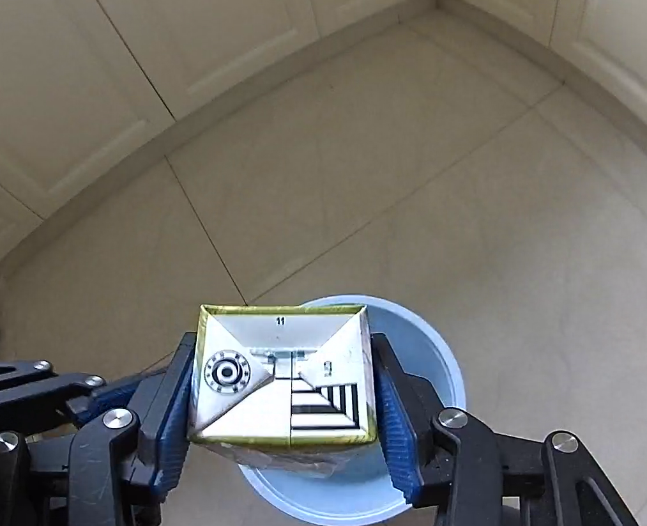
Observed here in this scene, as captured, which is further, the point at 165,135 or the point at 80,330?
the point at 165,135

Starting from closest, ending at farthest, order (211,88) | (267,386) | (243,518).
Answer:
(267,386) < (243,518) < (211,88)

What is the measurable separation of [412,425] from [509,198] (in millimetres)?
721

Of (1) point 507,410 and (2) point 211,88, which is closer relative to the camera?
(1) point 507,410

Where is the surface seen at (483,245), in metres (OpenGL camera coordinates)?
(0.287, 0.028, -0.668)

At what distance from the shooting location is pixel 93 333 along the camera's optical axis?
0.708 m

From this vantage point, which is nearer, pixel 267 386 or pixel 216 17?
pixel 267 386

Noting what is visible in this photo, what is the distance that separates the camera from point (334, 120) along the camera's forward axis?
0.840 metres

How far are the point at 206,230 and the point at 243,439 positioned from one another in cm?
72.6

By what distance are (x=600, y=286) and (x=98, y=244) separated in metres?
1.038

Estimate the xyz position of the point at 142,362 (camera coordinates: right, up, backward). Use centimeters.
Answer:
(-33.5, -19.1, -67.1)

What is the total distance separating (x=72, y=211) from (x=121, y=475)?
0.980 metres

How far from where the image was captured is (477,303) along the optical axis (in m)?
0.630

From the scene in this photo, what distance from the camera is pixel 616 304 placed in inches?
22.23

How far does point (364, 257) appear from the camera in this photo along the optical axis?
69.6cm

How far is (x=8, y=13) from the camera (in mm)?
417

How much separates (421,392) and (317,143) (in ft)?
2.571

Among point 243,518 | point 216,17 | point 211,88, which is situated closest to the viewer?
point 243,518

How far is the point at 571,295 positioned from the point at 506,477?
26.19 inches

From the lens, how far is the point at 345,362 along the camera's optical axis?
0.094 metres

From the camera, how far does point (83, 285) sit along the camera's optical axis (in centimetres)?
75.9

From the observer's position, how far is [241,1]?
2.285 ft

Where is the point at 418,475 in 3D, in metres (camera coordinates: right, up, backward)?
(0.019, -0.042, -0.069)
